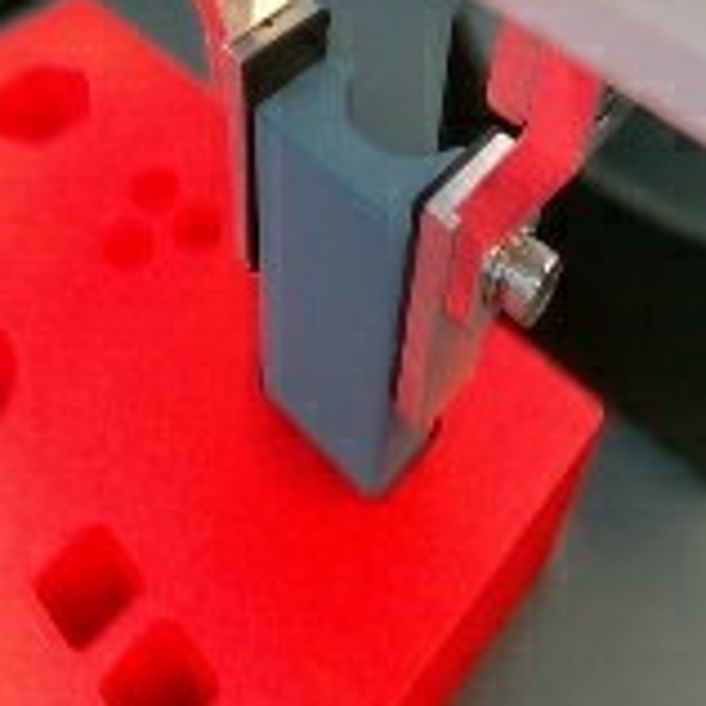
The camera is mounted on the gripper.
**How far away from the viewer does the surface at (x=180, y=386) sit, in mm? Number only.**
169

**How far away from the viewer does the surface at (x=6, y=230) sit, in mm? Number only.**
197

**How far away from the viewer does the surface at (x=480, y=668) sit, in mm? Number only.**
185

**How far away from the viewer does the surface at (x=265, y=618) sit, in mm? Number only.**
138

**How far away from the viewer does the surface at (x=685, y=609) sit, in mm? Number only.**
197

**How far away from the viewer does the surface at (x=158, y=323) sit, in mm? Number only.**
180

